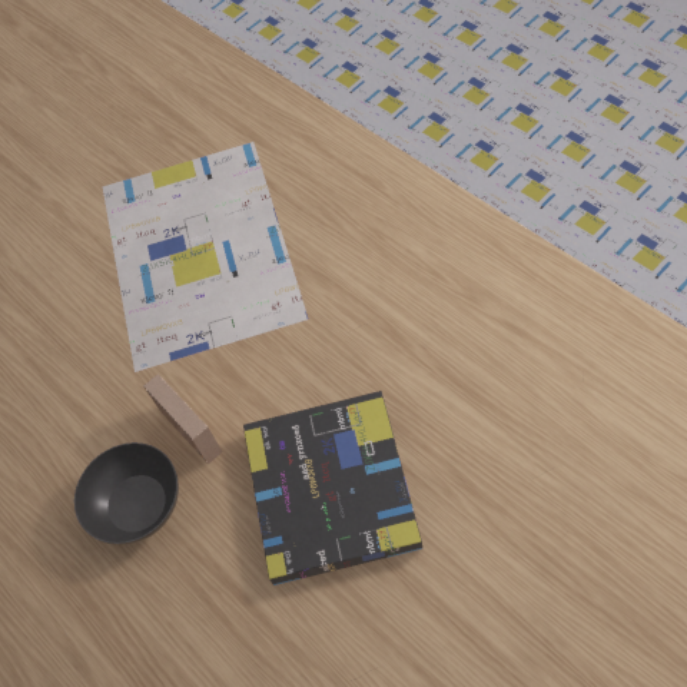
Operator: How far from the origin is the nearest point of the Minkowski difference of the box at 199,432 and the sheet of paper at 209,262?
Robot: about 5.3 cm
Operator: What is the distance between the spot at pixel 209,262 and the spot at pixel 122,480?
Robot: about 29.2 cm
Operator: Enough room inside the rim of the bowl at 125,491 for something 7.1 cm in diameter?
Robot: yep
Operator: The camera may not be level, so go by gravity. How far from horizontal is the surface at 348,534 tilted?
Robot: about 0 deg
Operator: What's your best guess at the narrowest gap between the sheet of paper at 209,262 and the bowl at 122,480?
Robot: about 11.2 cm
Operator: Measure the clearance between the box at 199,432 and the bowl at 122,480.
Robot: about 2.8 cm
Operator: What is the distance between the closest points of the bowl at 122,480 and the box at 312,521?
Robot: about 7.5 cm
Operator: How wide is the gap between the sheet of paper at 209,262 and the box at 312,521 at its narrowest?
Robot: about 12.0 cm
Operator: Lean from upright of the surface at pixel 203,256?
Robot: about 90 deg
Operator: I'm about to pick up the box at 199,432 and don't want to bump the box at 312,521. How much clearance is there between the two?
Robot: about 3.0 cm
